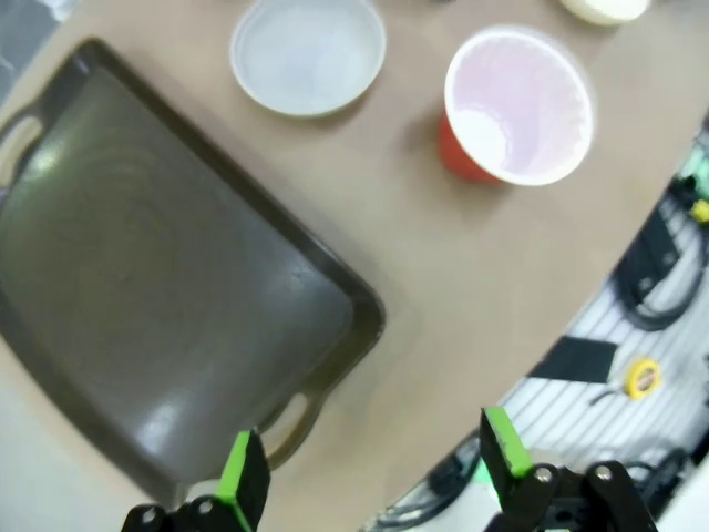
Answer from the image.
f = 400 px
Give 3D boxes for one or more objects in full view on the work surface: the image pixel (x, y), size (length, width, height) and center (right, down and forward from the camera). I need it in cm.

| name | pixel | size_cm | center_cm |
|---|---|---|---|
| red plastic cup | [520, 108] | [16.9, 9.7, 10.8] | [12.4, -12.2, 25.9] |

